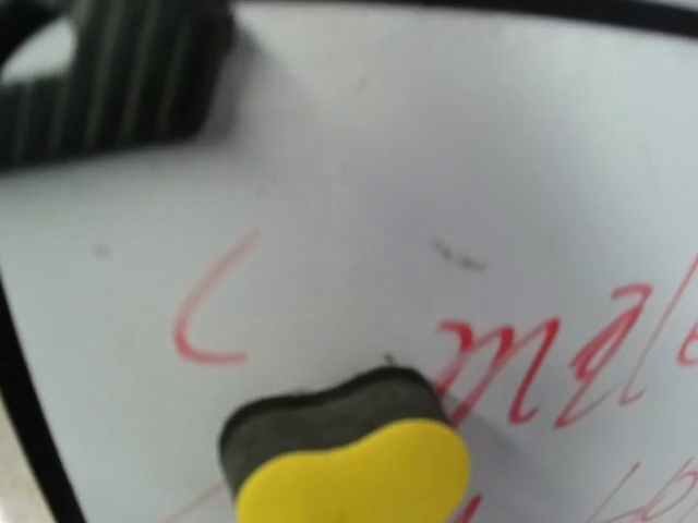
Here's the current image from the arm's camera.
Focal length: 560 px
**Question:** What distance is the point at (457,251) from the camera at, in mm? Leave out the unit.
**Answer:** 81

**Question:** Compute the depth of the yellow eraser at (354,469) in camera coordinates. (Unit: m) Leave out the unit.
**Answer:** 0.078

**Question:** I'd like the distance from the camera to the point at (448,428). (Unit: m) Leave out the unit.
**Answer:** 0.082

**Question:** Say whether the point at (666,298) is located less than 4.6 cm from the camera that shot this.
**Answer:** no

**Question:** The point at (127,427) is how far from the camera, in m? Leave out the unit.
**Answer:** 0.082

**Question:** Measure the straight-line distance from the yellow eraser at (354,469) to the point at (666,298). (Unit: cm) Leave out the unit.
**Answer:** 7.6

